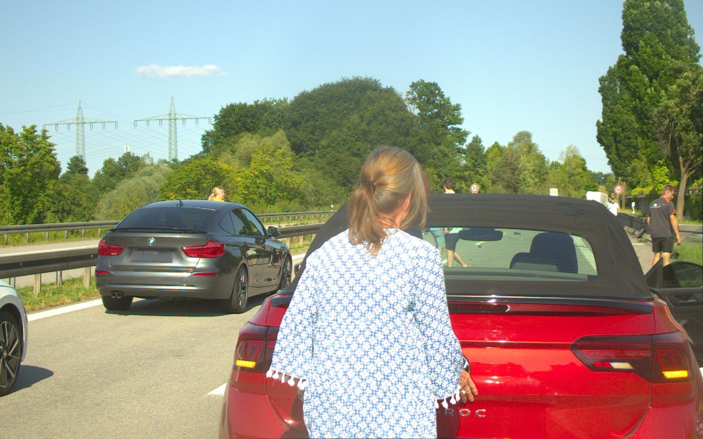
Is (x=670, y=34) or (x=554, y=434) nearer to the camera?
(x=554, y=434)

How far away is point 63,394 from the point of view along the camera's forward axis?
9586 mm

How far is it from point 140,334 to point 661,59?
49.3 meters

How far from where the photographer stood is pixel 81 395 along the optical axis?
9.60m

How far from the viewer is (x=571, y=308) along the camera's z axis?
13.6ft

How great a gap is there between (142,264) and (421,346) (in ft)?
40.0

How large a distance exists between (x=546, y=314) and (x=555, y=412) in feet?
1.04

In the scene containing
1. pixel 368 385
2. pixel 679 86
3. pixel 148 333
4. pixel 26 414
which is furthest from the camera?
pixel 679 86

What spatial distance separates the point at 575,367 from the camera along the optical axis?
4.03 m

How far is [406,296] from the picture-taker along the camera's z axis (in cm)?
360

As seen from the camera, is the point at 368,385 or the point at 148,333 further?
the point at 148,333

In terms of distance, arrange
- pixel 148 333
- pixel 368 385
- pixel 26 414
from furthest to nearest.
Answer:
pixel 148 333, pixel 26 414, pixel 368 385

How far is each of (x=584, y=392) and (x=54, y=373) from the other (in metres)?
7.47

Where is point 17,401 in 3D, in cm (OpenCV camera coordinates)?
(-244, 136, 924)

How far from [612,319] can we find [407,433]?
0.90 metres

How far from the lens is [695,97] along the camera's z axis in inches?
1962

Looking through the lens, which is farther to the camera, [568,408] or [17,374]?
[17,374]

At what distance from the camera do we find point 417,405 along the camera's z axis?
358 cm

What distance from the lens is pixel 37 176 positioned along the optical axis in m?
71.6

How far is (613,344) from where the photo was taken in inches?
159

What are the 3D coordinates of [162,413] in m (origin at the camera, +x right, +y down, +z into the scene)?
(-1.31, 1.38, 8.80)

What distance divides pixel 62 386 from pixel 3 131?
64235 millimetres

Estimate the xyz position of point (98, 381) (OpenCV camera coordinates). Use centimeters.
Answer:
(-206, 136, 1032)
